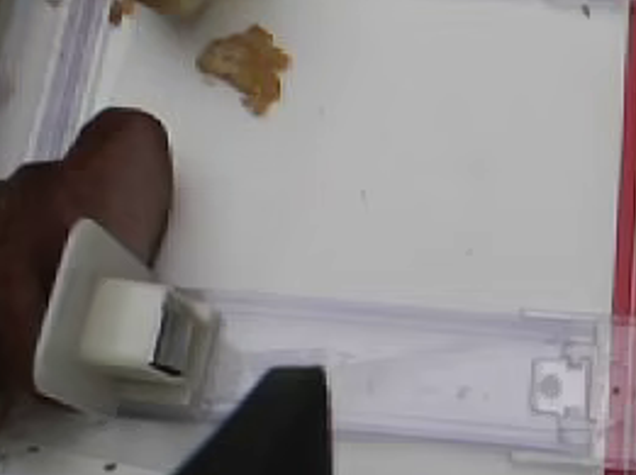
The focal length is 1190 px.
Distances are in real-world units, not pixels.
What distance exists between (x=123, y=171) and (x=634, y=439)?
0.471ft

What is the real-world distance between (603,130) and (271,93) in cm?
9.5

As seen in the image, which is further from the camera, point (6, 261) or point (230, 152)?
point (230, 152)

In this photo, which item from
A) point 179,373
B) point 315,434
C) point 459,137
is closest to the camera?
point 315,434

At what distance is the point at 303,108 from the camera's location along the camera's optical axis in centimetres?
34.1

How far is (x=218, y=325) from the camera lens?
1.070ft

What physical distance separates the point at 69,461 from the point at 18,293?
0.06 meters

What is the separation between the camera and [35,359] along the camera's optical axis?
0.872ft

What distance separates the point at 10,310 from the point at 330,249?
85 millimetres

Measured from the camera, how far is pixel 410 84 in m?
0.34

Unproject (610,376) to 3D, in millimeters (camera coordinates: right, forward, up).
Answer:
(75, 305, -36)

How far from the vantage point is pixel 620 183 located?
1.048ft

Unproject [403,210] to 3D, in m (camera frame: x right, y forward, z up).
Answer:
(0.023, 0.328, 0.007)

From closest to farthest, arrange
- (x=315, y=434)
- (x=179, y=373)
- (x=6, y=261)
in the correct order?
(x=315, y=434)
(x=6, y=261)
(x=179, y=373)

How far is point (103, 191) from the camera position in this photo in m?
0.29

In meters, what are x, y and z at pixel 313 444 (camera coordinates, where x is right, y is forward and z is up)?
(0.000, 0.109, -0.018)

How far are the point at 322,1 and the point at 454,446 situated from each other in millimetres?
134

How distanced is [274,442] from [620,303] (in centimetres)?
22.4

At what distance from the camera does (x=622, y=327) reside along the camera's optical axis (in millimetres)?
309

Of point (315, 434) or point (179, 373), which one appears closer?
point (315, 434)

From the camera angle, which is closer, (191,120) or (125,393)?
(125,393)

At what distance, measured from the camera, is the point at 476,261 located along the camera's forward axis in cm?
32.0

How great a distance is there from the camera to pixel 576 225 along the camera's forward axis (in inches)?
12.55
